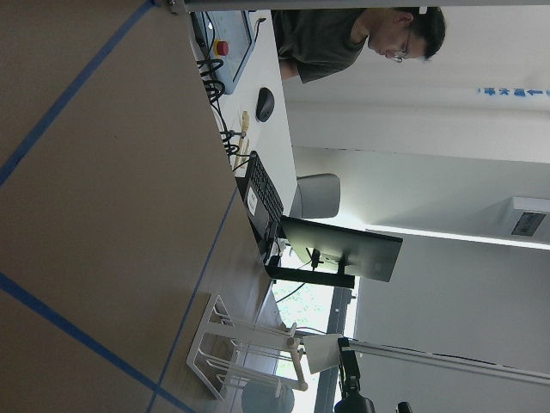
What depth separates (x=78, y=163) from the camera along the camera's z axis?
1.281 ft

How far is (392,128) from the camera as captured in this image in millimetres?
2405

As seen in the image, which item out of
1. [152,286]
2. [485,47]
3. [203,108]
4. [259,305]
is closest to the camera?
[152,286]

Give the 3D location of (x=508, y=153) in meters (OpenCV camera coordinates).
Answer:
(1.271, -0.302, 2.178)

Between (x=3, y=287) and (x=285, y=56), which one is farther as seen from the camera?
(x=285, y=56)

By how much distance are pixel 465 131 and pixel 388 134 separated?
432 mm

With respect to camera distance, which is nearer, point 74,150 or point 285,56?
point 74,150

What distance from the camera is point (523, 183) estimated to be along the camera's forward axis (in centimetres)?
226.6

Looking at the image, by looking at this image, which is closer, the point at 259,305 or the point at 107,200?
the point at 107,200

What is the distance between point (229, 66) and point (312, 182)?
1.513 m

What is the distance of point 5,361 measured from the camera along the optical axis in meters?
0.332

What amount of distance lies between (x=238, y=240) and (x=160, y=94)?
409mm

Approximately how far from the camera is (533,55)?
2.370 m

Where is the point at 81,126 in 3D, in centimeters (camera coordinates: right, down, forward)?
(-18.9, -8.0, 38.8)

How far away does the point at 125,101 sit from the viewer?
449 millimetres

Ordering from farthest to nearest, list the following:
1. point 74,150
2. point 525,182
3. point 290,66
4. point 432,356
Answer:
point 525,182, point 290,66, point 432,356, point 74,150

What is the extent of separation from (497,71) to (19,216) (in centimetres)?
283.5

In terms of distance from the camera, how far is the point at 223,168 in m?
0.737

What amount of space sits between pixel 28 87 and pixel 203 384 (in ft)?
1.985

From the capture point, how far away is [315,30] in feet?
5.028

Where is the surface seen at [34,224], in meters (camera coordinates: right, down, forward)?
(-0.210, 0.014, 0.348)

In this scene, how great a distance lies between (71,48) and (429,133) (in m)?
2.273

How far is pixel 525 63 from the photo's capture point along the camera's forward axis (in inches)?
95.18
